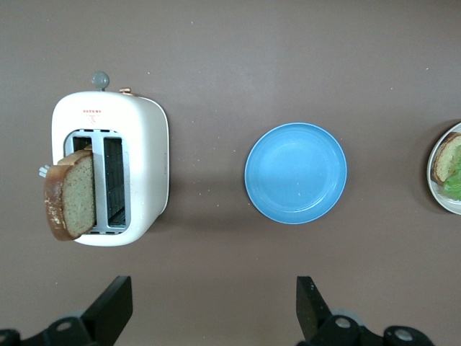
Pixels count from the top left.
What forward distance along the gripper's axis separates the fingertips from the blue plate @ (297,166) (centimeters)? 39.2 cm
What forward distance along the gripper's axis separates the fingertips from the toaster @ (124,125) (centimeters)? 22.4 cm
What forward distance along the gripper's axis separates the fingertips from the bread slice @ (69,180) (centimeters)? 17.2 cm
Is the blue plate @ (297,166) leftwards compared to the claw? no
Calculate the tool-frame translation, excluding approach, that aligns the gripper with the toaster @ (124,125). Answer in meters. left: 0.137 m; up: 0.111 m
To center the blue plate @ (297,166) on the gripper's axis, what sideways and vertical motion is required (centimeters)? right: 13.6 cm; up: 4.8 cm
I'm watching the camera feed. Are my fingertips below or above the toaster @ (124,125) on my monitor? below
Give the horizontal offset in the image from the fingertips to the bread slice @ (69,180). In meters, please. left: 0.186 m
